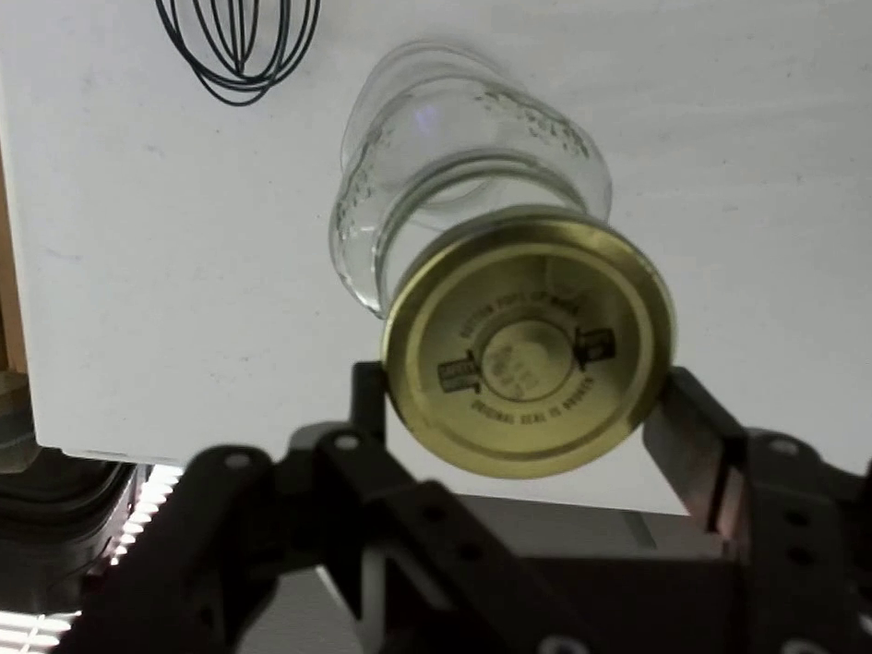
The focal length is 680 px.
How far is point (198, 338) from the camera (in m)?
0.38
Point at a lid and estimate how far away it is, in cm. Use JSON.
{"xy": [530, 329], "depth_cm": 14.7}
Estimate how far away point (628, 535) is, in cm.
60.4
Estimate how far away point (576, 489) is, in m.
0.44
